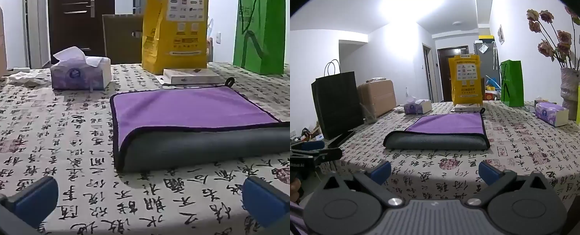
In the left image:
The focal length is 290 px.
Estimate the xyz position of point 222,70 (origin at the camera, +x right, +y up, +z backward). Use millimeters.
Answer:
(245, 150, -891)

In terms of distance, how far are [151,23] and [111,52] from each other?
0.714 metres

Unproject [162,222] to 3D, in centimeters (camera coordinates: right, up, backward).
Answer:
(1.6, -9.8, -25.9)

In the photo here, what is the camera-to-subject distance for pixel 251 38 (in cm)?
85.9

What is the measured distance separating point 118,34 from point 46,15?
361.7 cm

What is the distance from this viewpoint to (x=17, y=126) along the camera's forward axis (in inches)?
18.50

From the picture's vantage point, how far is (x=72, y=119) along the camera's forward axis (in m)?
0.502

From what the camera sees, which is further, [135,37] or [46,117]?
[135,37]

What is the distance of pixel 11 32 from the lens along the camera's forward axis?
117.24 inches

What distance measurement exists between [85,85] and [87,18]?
4326 millimetres

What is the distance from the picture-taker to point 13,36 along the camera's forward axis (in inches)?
119.55

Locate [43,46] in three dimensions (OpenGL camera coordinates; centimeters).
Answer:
(-165.7, 114.5, -439.9)

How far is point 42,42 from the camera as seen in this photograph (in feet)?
14.320

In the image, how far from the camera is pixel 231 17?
6.350 feet

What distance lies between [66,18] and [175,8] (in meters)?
4.322

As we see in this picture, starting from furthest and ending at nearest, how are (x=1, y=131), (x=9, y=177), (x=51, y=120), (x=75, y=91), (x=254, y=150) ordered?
(x=75, y=91) → (x=51, y=120) → (x=1, y=131) → (x=254, y=150) → (x=9, y=177)

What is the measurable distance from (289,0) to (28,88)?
125.4 centimetres

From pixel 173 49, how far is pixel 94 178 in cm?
55.8

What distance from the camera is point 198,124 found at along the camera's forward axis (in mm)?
470

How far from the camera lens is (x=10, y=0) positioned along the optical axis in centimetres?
285.2

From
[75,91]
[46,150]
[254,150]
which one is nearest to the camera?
[254,150]

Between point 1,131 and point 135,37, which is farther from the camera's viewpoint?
point 135,37

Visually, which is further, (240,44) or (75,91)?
(240,44)
